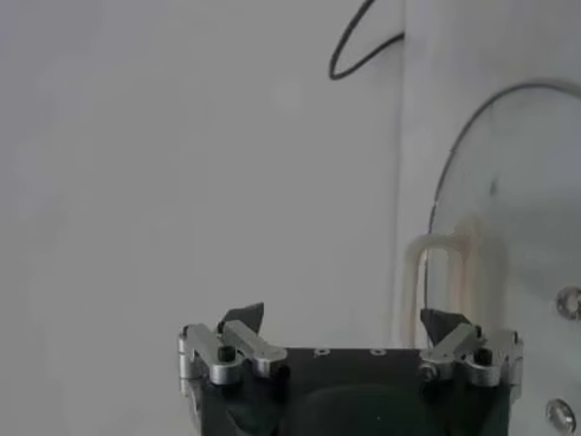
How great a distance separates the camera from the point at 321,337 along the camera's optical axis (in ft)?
1.784

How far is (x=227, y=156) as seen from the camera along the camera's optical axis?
0.532 m

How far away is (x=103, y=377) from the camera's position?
1.797 ft

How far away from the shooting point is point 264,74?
525 millimetres

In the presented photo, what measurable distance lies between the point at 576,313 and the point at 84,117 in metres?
0.564

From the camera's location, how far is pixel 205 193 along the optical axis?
535mm

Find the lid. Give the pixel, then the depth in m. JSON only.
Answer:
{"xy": [556, 261], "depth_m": 0.193}

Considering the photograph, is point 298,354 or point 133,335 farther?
point 133,335

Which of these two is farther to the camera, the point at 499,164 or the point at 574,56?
the point at 499,164

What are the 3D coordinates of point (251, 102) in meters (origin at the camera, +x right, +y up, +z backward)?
(-0.051, 0.154, -0.527)

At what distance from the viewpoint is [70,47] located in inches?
20.44

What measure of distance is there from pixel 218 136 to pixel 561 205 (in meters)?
0.425

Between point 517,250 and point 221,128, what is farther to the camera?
point 221,128

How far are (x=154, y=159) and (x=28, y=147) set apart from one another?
16.0 centimetres

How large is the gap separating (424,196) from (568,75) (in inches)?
9.06

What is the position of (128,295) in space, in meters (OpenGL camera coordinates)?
(-0.217, -0.104, -0.542)

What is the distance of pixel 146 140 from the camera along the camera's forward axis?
52.9 centimetres

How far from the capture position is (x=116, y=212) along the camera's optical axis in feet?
1.757
